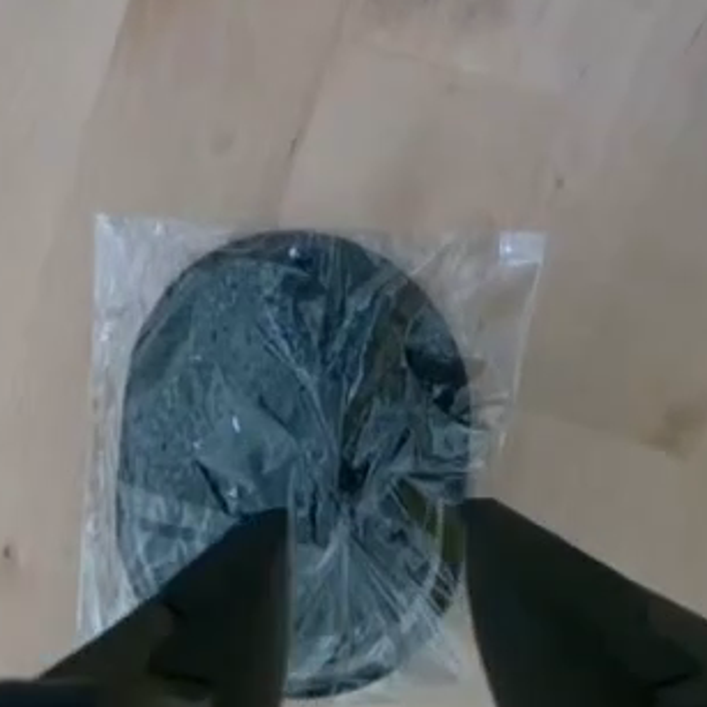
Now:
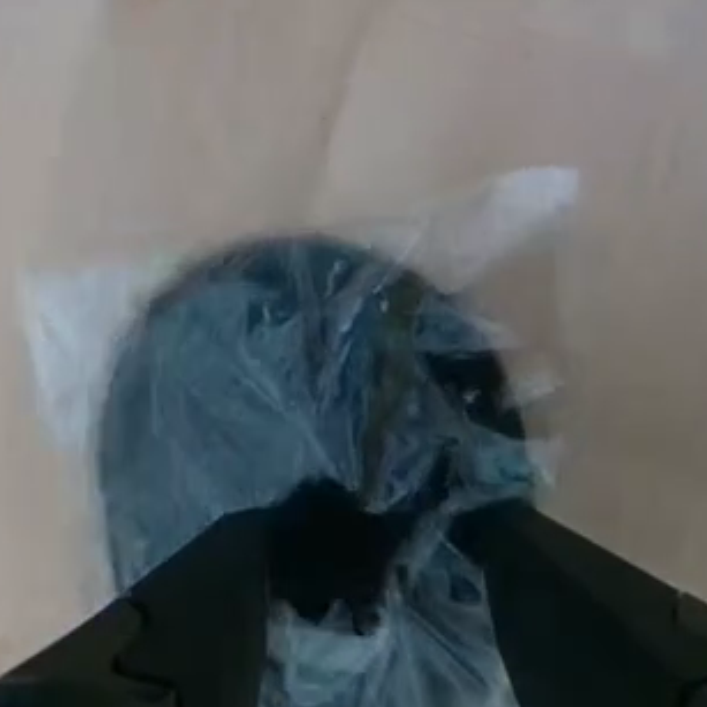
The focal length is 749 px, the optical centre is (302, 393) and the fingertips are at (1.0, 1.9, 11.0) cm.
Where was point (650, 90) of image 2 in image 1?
[549, 126]
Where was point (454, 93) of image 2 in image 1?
[402, 120]
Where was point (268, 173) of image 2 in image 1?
[250, 174]
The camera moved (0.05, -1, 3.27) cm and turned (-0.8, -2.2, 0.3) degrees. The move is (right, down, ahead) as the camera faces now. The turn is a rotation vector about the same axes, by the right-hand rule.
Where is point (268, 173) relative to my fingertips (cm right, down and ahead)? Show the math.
Match in image 1: (250, 174)
Lens distortion: small
Corrected for the turn = (250, 174) rotated by (0.8, 2.2, -0.3) degrees = (278, 163)
Shift in x = 278 − 268 = 10 px
Pixels from centre = 278 − 302 = -24 px
Depth = (focal length × move right − pixels from centre × move ahead) / shift = (749 × 0.05 − (-24) × 3.27) / 10 = (37.45 − (-78.48)) / 10 = 115.93 / 10 = 11.6 cm
Right of the camera = (x − centre x) × depth / focal length = (268 − 302) × 11.6 / 749 = -0.5 cm
Down from the camera = (y − centre y) × depth / focal length = (173 − 393) × 11.6 / 749 = -3.4 cm
Offset = (right, down, depth) − fingertips = (-0.5, -3.4, 11.6) − (1.0, 1.9, 11.0) = (-1.5, -5.3, 0.6) cm
Would closing now pinch that exact spot? no
